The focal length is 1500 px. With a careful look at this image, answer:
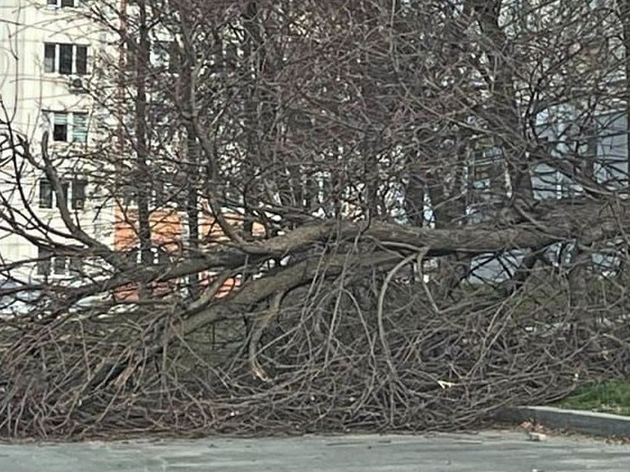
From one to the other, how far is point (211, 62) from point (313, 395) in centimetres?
441

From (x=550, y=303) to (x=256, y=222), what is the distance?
329 centimetres

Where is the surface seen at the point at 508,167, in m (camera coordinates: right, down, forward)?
(2.20, -0.78, 17.02)

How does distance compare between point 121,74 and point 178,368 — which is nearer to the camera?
point 178,368

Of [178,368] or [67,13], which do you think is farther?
[67,13]

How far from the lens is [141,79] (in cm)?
1817

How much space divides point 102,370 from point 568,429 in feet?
14.4

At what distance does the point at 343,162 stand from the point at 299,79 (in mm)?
1105

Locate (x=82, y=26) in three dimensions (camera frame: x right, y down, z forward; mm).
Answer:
(-3511, -3171, 22602)

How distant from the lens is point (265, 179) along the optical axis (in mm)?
16054

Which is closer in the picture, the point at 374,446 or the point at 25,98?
the point at 374,446

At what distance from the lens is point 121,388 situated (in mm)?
14158

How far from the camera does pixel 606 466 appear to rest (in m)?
11.5

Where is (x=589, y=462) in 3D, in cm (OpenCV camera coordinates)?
(215, 177, 1174)

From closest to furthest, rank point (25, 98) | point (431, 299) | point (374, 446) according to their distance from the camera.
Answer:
point (374, 446) < point (431, 299) < point (25, 98)

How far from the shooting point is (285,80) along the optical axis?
53.4ft

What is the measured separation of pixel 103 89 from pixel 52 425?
24.5 ft

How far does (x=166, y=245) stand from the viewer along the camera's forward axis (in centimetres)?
1599

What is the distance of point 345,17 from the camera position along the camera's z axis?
1760 centimetres

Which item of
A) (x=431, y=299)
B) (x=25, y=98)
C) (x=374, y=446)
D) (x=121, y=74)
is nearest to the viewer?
(x=374, y=446)

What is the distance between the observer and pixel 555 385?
15000 mm

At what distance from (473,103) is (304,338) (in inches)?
143

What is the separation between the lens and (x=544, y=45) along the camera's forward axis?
17457 millimetres
